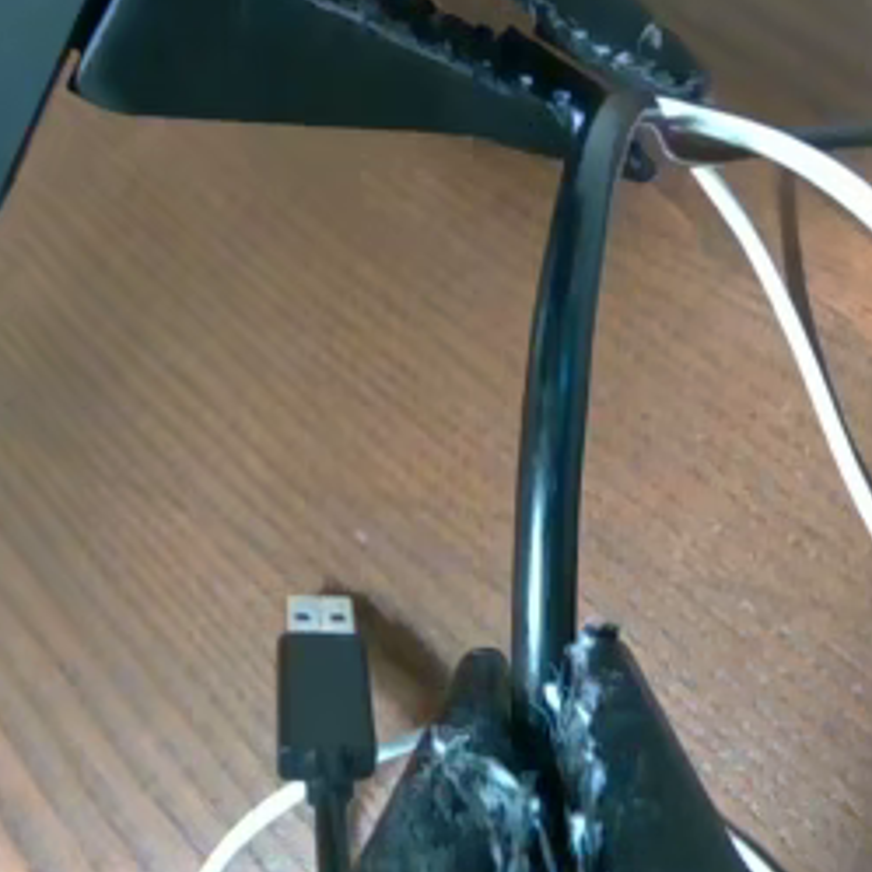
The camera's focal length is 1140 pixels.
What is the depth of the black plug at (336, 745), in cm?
18.0
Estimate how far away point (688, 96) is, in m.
0.152
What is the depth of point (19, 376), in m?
0.247
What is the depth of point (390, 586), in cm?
20.6
